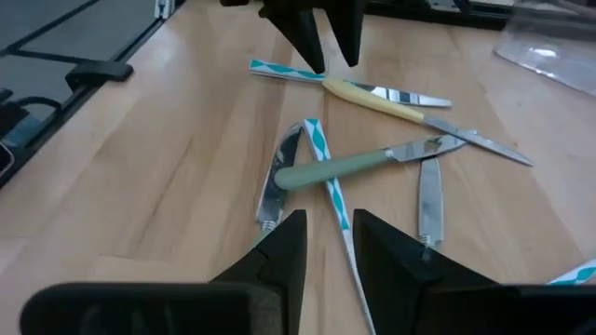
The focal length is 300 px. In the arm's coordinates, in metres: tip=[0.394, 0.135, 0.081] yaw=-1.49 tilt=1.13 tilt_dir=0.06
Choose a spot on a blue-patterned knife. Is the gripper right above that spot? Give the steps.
Blue-patterned knife: at (262, 68)
Where the gripper would land: (310, 309)
Gap right in the picture ≈ -0.050 m
Gap up in the picture ≈ 0.256 m
Picture right, in the arm's axes = (cos(yaw), sin(yaw)) = (cos(-1.49), sin(-1.49)) = (0.081, -0.997)
Picture up, in the arm's axes = (-sin(yaw), cos(yaw)) = (0.997, 0.081)
Move = gap right · picture right + gap up · picture up = -0.050 · (0.081, -0.997) + 0.256 · (0.997, 0.081) = (0.251, 0.071) m
New position = tip + move = (0.394, 0.135) + (0.251, 0.071) = (0.645, 0.206) m
Length of the move = √(0.251² + 0.071²) = 0.261 m
Lined up (within 0.02 m)? 0.261 ≥ 0.02, so no
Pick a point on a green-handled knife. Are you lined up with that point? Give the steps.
Green-handled knife: at (294, 177)
Where the gripper would land: (310, 309)
Gap right in the picture ≈ -0.011 m
Gap up in the picture ≈ 0.083 m
Picture right, in the arm's axes = (cos(yaw), sin(yaw)) = (cos(-1.49), sin(-1.49)) = (0.081, -0.997)
Picture up, in the arm's axes = (-sin(yaw), cos(yaw)) = (0.997, 0.081)
Move = gap right · picture right + gap up · picture up = -0.011 · (0.081, -0.997) + 0.083 · (0.997, 0.081) = (0.082, 0.018) m
New position = tip + move = (0.394, 0.135) + (0.082, 0.018) = (0.476, 0.153) m
Length of the move = √(0.082² + 0.018²) = 0.084 m
Lined up (within 0.02 m)? 0.084 ≥ 0.02, so no
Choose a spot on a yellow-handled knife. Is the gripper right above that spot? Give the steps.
Yellow-handled knife: at (340, 87)
Where the gripper would land: (310, 309)
Gap right in the picture ≈ 0.036 m
Gap up in the picture ≈ 0.223 m
Picture right, in the arm's axes = (cos(yaw), sin(yaw)) = (cos(-1.49), sin(-1.49)) = (0.081, -0.997)
Picture up, in the arm's axes = (-sin(yaw), cos(yaw)) = (0.997, 0.081)
Move = gap right · picture right + gap up · picture up = 0.036 · (0.081, -0.997) + 0.223 · (0.997, 0.081) = (0.225, -0.018) m
New position = tip + move = (0.394, 0.135) + (0.225, -0.018) = (0.619, 0.117) m
Length of the move = √(0.225² + (-0.018)²) = 0.226 m
Lined up (within 0.02 m)? 0.226 ≥ 0.02, so no
